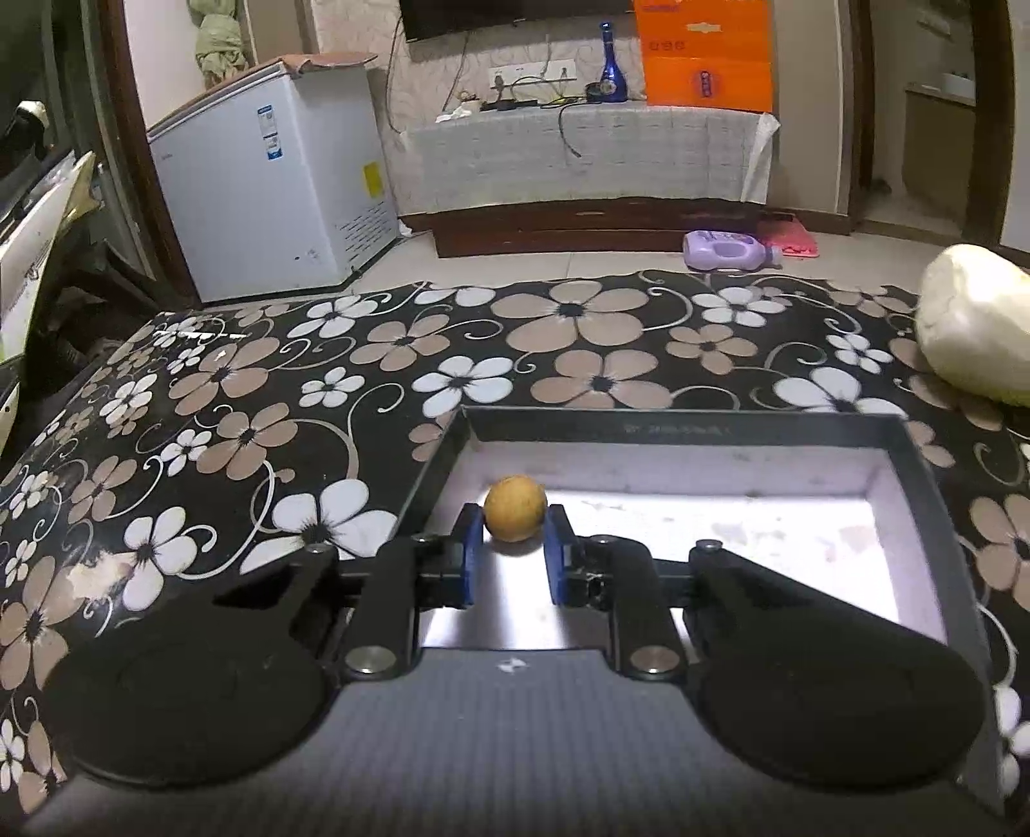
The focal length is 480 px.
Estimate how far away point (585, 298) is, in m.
0.333
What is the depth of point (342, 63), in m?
1.332
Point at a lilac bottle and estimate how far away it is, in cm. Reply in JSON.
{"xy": [727, 252], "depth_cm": 131.6}
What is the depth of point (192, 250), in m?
1.631
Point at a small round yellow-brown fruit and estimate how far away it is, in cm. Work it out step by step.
Position in the image: (515, 508)
Opposite edges: (515, 475), (515, 543)
Apparent size = 543 - 475 = 68 px
Physical size: about 2.4 cm
Distance from the camera = focal length * physical size / apparent size = 480 * 2.4 / 68 = 16.9 cm
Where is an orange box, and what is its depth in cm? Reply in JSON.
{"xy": [705, 51], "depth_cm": 106.9}
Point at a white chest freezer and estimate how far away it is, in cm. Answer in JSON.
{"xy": [270, 192], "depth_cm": 141.9}
